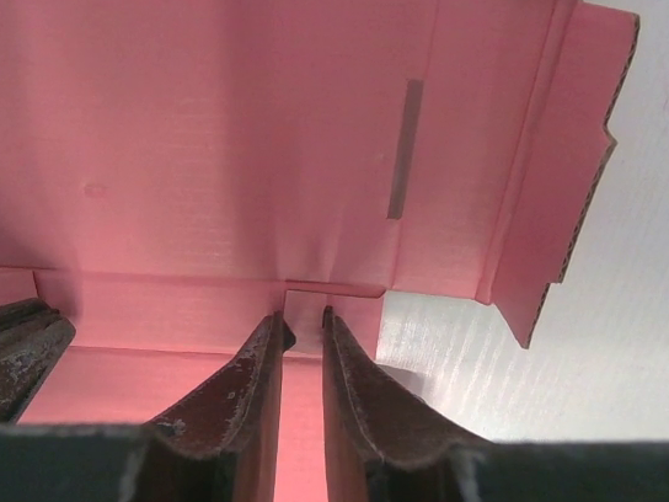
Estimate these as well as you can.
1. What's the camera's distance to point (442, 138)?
approximately 4.9 inches
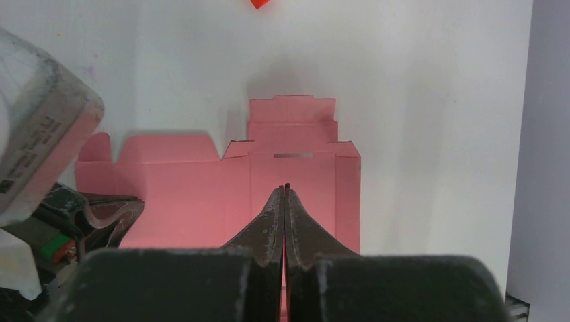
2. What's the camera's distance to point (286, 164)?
approximately 10.7 inches
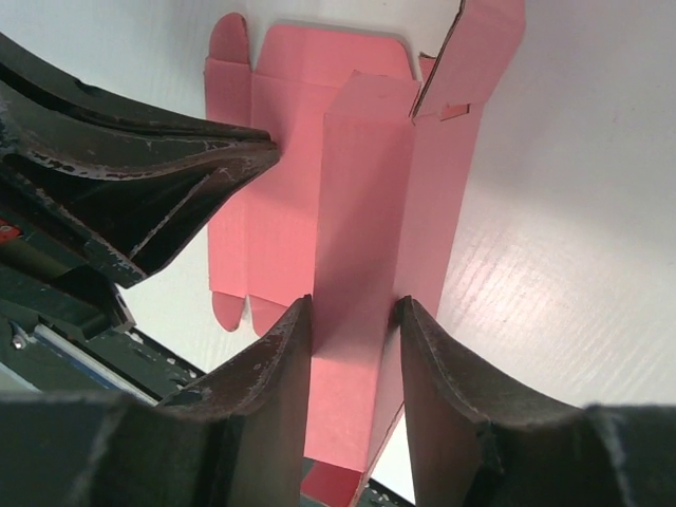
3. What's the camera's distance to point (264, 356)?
approximately 3.7 inches
